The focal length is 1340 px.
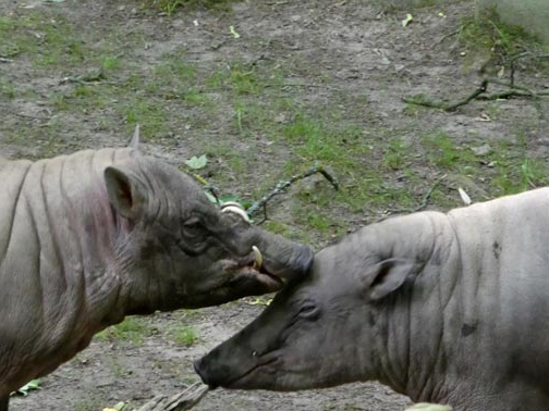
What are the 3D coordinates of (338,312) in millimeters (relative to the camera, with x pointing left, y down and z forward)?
(-261, 439, 5516)

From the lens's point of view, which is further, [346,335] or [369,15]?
[369,15]

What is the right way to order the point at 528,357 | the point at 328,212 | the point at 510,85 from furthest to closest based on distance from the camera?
the point at 510,85, the point at 328,212, the point at 528,357

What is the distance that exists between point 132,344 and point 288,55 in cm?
387

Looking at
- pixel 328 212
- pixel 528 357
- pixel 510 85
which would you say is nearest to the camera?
pixel 528 357

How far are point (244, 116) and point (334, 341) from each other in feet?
13.4

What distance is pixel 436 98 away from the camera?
9.83 m

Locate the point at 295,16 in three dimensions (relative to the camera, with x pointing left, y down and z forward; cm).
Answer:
(-17, -155, 1104)

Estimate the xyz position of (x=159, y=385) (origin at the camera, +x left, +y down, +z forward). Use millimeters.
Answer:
(578, 907, 6745)

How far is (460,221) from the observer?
558 cm

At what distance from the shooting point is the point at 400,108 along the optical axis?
970cm

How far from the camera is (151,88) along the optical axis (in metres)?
9.75

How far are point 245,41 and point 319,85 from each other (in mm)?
912

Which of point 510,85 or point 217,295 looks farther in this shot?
point 510,85

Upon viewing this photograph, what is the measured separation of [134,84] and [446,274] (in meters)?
4.87

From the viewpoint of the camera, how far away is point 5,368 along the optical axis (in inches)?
199

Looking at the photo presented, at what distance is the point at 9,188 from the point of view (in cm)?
523

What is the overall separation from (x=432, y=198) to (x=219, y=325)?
189 cm

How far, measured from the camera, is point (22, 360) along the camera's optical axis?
508 cm

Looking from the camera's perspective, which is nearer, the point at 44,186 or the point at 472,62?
the point at 44,186

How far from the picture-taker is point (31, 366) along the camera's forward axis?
5.14 meters

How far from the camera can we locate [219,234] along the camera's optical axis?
5379 mm

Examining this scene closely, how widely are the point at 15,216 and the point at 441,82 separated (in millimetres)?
5487
